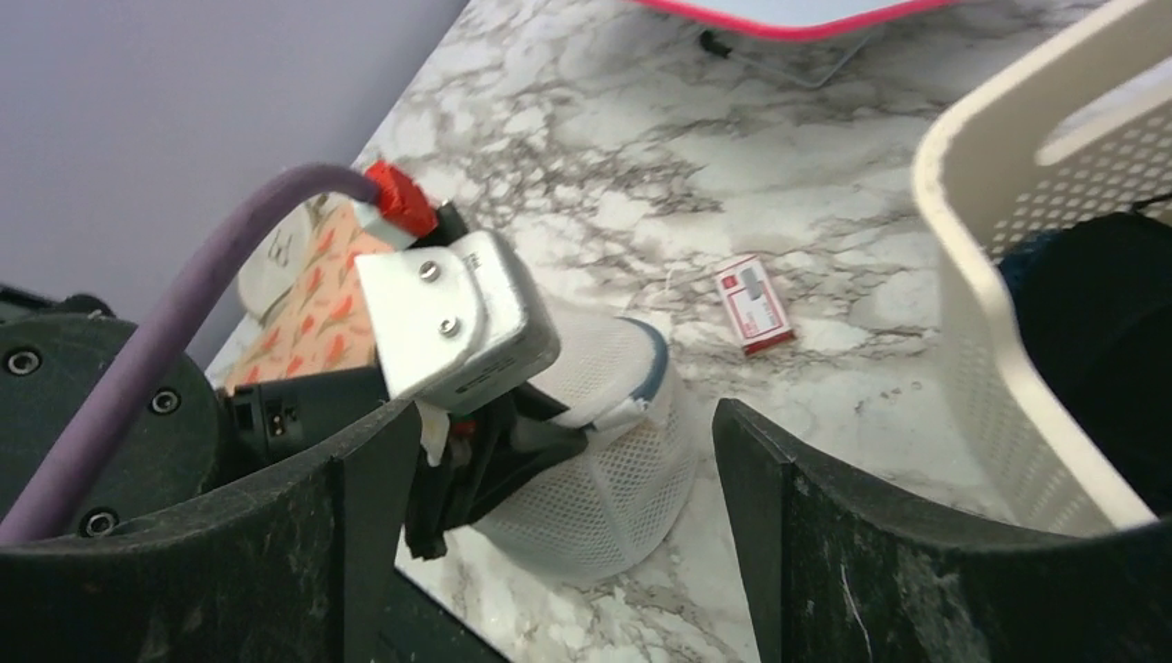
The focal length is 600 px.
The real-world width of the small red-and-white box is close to 1.4 in.
